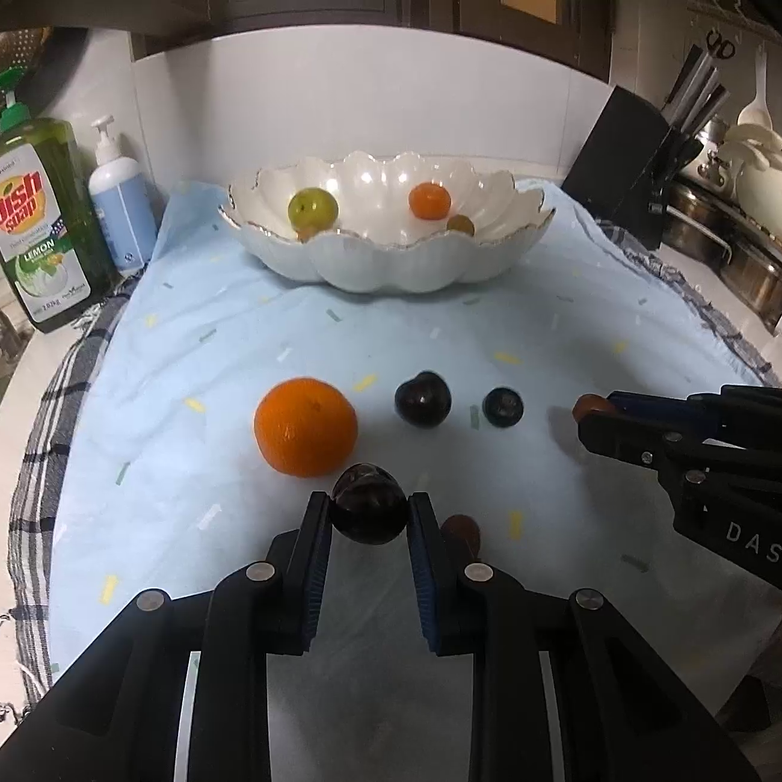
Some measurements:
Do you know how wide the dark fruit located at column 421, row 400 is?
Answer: approx. 0.027 meters
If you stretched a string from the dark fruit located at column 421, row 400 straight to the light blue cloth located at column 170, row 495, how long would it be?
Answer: approx. 0.131 meters
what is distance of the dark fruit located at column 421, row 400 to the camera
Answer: approx. 0.176 meters
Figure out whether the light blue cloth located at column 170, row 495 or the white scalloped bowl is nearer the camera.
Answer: the light blue cloth
